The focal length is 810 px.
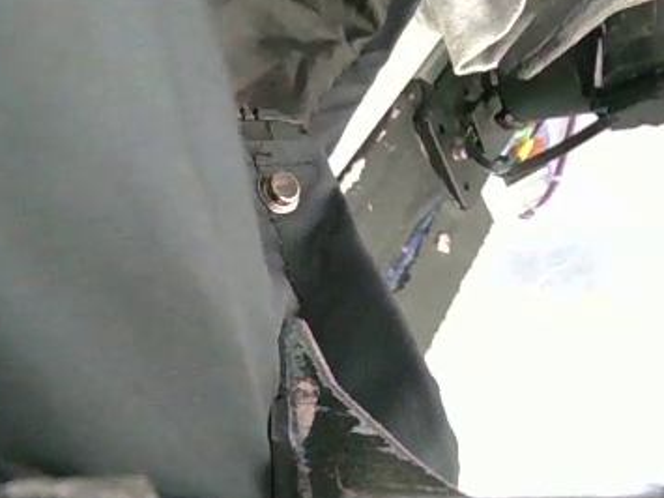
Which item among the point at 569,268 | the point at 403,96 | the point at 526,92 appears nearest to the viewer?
the point at 403,96

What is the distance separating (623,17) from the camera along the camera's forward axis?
43.4 cm

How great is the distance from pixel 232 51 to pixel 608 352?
463 mm

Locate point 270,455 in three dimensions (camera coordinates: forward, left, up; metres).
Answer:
(0.086, 0.007, -0.022)

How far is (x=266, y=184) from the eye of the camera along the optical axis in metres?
0.17

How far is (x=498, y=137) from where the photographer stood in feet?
1.68

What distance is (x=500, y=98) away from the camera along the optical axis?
0.50 metres

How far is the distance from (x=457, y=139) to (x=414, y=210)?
0.05 metres

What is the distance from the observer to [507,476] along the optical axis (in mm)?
521

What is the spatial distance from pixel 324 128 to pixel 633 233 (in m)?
0.46

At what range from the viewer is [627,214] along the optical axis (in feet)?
2.39

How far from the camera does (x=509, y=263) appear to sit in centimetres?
53.7

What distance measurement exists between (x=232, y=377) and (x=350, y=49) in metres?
0.30

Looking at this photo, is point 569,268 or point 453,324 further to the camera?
point 569,268

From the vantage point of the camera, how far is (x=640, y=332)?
2.422ft

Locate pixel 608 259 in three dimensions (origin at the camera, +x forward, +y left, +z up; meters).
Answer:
(0.683, -0.227, -0.008)

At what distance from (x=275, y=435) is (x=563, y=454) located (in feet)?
1.80

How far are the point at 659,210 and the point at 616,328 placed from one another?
0.562 ft

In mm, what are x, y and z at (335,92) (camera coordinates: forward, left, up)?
(376, -1, 73)

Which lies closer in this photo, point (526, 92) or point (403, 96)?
point (403, 96)

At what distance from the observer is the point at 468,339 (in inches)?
19.15

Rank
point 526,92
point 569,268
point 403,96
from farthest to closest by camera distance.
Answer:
point 569,268 → point 526,92 → point 403,96

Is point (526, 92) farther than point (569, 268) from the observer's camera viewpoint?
No
